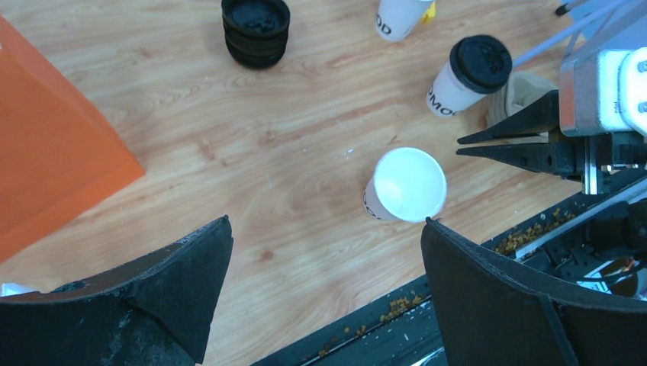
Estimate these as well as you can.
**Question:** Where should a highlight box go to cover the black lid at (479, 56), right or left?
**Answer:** Right.

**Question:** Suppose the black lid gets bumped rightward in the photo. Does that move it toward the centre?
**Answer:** No.

